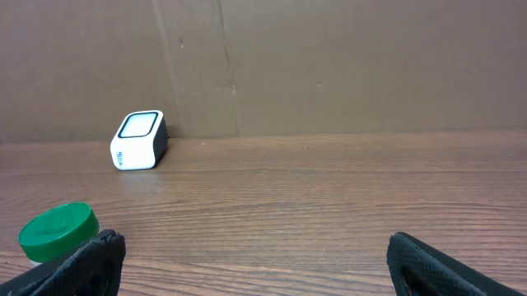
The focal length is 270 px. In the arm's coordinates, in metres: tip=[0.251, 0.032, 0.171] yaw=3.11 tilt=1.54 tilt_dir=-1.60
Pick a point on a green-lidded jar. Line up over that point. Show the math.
Green-lidded jar: at (56, 232)
Where the gripper would land: below the image
Gap right in the image ≈ -0.218 m
Gap up in the image ≈ 0.129 m
Image right, in the arm's axes = (cos(yaw), sin(yaw)) = (cos(3.11), sin(3.11)) = (-1.000, 0.032)
Image up, in the arm's axes = (-sin(yaw), cos(yaw)) = (-0.032, -1.000)
Move = gap right · image right + gap up · image up = -0.218 · (-1.000, 0.032) + 0.129 · (-0.032, -1.000) = (0.214, -0.136) m
Goal = tip + move = (0.251, 0.032) + (0.214, -0.136) = (0.465, -0.104) m
Distance to move = √(0.214² + (-0.136)²) = 0.254 m
Lined up before moving (within 0.02 m)? 0.254 ≥ 0.02, so no
